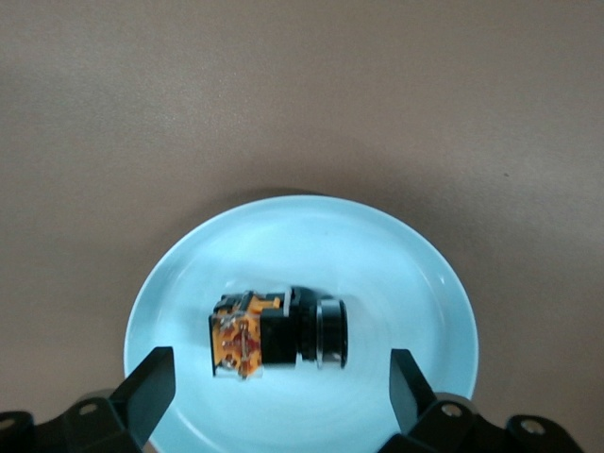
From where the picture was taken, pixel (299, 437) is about 219 millimetres away.
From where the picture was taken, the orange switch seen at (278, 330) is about 175 millimetres away.
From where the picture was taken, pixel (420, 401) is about 115 millimetres away.
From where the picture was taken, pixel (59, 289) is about 199 millimetres away.
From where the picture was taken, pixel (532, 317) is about 215 millimetres away.
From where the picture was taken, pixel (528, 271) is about 208 millimetres away.
